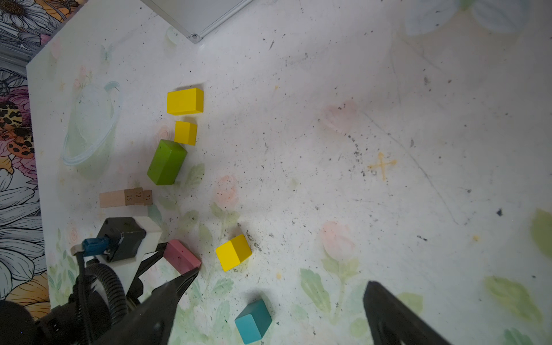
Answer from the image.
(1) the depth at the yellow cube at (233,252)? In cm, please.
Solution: Approx. 24.0 centimeters
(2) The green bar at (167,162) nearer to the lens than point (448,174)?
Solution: No
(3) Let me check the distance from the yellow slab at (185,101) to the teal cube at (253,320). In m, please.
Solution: Approx. 0.293 meters
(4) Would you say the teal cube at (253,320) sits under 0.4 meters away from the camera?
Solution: Yes
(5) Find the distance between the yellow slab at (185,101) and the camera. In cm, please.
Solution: Approx. 28.6 centimeters
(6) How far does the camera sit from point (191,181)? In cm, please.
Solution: Approx. 30.6 centimeters
